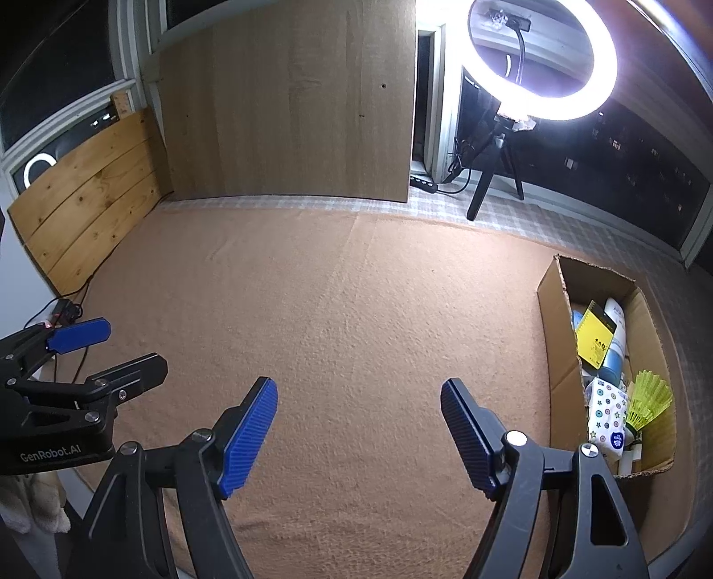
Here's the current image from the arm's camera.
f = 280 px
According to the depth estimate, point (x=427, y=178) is 51.7 cm from the camera.
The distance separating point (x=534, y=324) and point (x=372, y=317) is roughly 19.9 cm.
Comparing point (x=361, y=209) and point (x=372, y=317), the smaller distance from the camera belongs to point (x=372, y=317).
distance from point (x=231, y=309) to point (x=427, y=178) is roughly 45.6 cm
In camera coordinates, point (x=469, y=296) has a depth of 31.6 cm.
